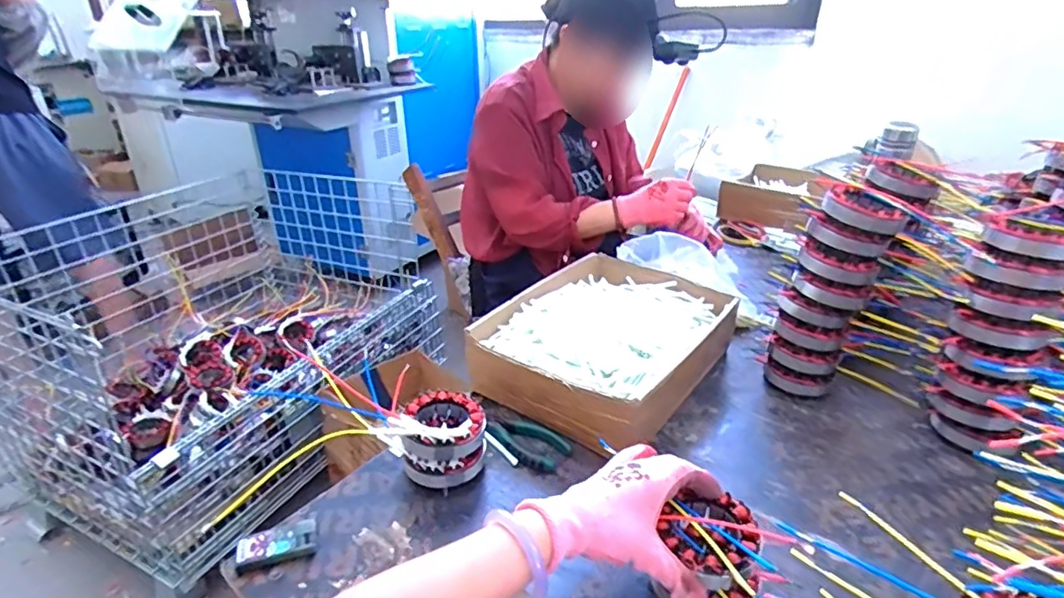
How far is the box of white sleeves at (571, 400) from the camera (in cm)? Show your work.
Endpoints: (466, 326), (667, 423)
True size ≈ 29.9 cm
Size in the image = sqrt((667 - 466)^2 + (423 - 326)^2) = 223 px
Focal length ≈ 570 px
Distance from the camera = focal length * true size / size in the image = 570 * 29.9 / 223 = 76.4 cm
